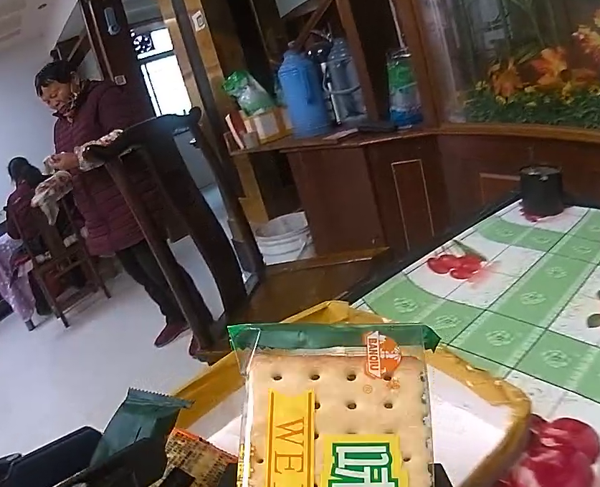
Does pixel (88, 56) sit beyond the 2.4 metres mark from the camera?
yes
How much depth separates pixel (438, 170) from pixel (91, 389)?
about 0.48 metres
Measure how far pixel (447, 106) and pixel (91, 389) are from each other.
about 1.96 metres
